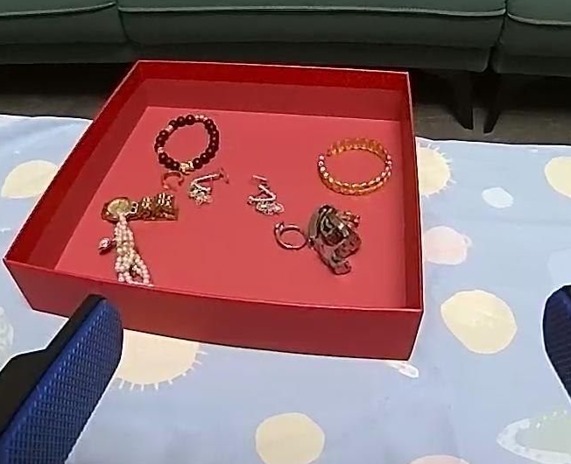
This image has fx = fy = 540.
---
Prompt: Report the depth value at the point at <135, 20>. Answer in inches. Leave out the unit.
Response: 35.6

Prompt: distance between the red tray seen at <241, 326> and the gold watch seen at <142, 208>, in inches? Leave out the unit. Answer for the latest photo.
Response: 5.3

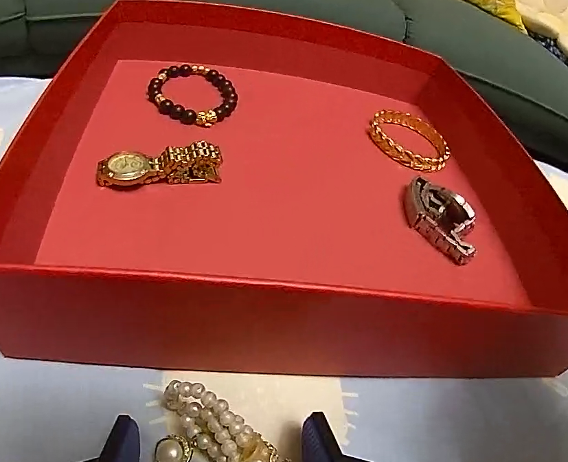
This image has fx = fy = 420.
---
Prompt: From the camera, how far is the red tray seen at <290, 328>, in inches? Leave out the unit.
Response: 4.4

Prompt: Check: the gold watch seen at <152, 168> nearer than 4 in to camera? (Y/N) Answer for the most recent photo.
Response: N

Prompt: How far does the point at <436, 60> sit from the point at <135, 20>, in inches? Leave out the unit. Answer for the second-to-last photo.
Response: 22.4

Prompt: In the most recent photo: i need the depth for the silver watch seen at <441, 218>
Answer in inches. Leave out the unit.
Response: 8.3

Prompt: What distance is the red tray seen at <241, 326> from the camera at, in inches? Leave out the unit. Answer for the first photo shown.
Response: 11.4

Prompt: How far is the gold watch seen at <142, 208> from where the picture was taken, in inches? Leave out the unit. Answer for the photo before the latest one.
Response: 14.8

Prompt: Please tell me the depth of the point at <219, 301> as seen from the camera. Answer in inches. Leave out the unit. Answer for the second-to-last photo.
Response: 10.8

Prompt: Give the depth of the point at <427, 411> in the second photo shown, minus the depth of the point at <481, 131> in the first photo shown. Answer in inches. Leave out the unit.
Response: -36.5

